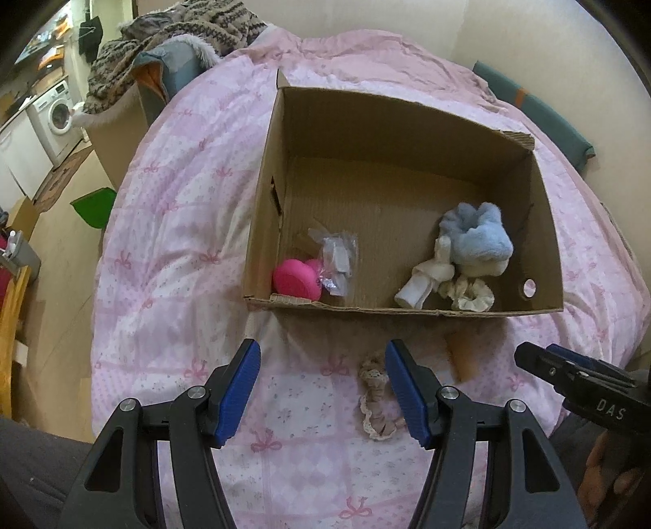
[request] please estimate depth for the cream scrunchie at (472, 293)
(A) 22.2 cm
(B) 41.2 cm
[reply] A
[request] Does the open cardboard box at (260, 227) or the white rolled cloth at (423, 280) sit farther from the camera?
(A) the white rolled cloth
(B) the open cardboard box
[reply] A
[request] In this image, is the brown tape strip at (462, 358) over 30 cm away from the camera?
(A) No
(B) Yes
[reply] A
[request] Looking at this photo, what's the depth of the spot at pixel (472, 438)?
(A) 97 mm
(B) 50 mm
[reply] B
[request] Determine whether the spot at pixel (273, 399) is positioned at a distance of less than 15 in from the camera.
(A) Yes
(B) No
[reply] A
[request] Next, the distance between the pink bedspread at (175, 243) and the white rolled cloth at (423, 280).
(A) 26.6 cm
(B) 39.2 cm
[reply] A
